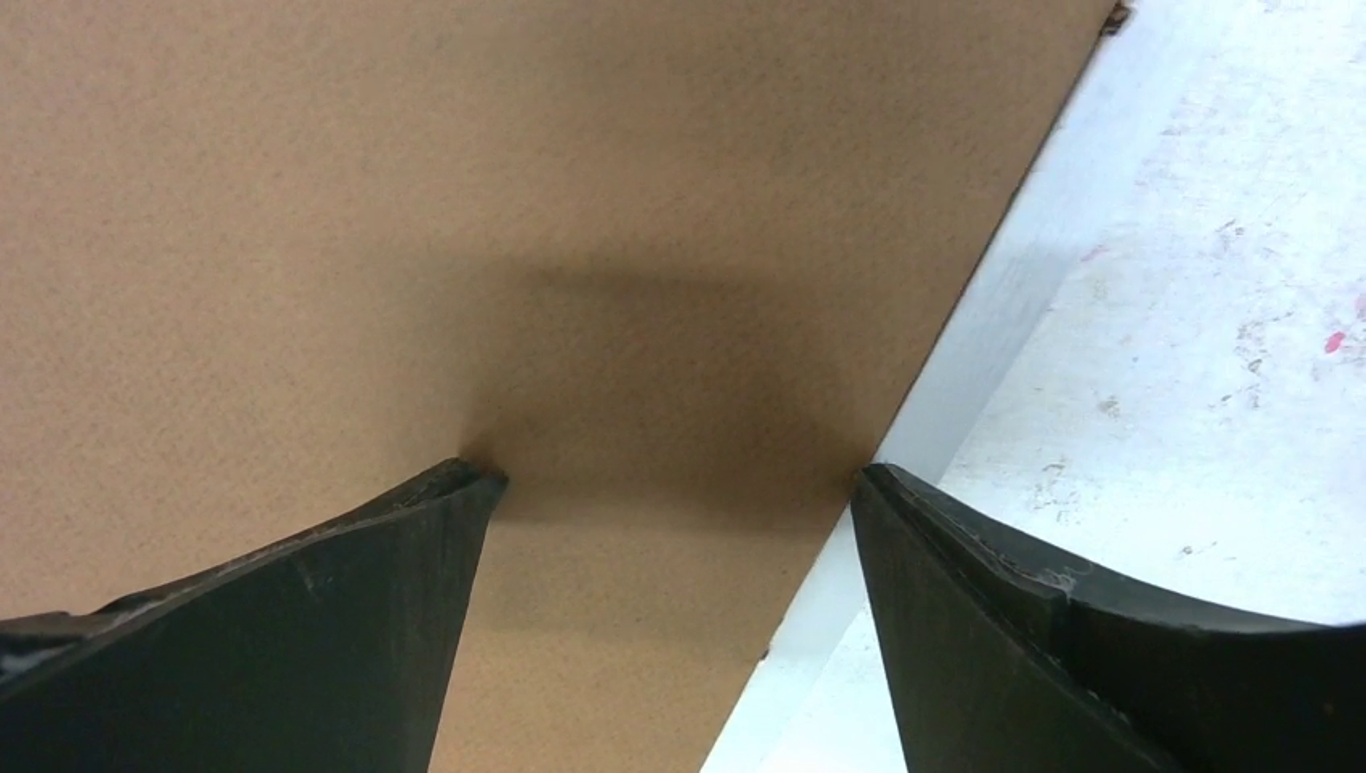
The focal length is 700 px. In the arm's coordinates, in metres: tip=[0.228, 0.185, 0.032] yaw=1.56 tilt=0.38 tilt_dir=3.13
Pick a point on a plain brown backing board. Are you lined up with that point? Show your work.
Plain brown backing board: pixel (556, 237)
Going straight down, the gripper lands at: (663, 466)
Gap right in the image ≈ -0.019 m
Gap up in the image ≈ 0.050 m
Image right, in the arm's axes = (cos(yaw), sin(yaw)) = (cos(1.56), sin(1.56)) = (0.011, 1.000)
Image up, in the arm's axes = (-sin(yaw), cos(yaw)) = (-1.000, 0.011)
Move = gap right × image right + gap up × image up = -0.019 × (0.011, 1.000) + 0.050 × (-1.000, 0.011) = (-0.050, -0.018) m
New position = tip + move = (0.228, 0.185) + (-0.050, -0.018) = (0.178, 0.167) m
Length of the move = √((-0.050)² + (-0.018)²) = 0.053 m
Lined up (within 0.02 m)? 0.053 ≥ 0.02, so no
